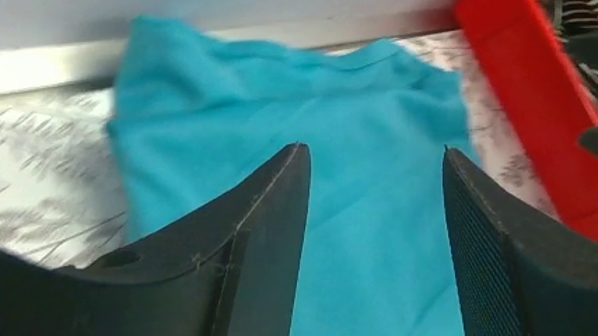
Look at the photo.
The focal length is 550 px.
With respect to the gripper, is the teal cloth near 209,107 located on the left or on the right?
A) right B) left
B
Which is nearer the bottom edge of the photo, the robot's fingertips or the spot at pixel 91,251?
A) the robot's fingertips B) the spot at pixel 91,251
B
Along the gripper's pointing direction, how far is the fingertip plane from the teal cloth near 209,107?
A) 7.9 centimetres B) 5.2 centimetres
A
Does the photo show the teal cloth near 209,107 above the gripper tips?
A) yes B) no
A
